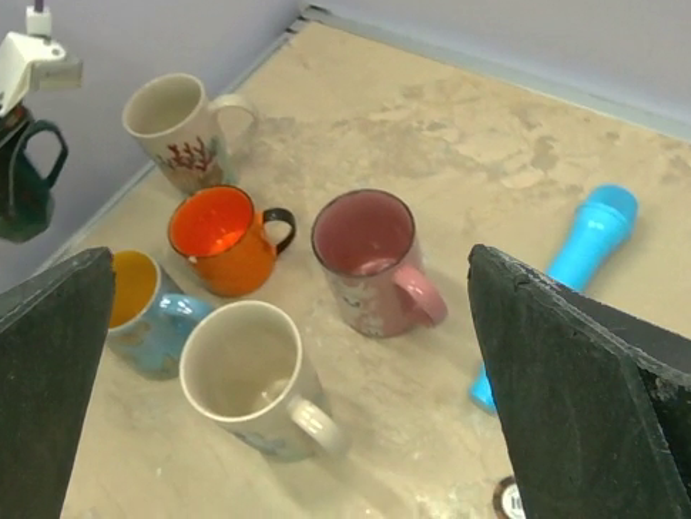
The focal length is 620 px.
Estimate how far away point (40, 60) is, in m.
0.475
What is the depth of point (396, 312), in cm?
53.3
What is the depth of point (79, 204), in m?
0.806
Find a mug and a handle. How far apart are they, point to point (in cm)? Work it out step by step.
Mug: pixel (362, 234), depth ≈ 53.5 cm
Handle: pixel (308, 415), depth ≈ 42.0 cm
Difference across the image ≈ 12.4 cm
Depth difference = 53.5 - 42.0 = 11.5 cm
Distance = sqrt(difference across the image^2 + depth difference^2) = sqrt(12.4^2 + 11.5^2) = 16.9 cm
